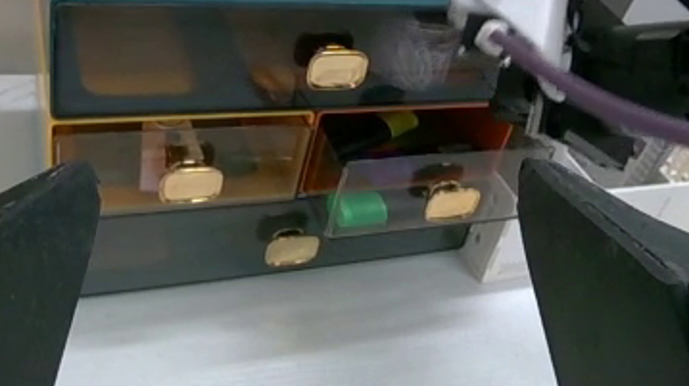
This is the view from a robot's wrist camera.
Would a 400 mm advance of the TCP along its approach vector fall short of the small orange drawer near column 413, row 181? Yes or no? no
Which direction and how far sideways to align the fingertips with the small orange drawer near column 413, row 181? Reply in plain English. For the small orange drawer near column 413, row 181: 60 mm right.
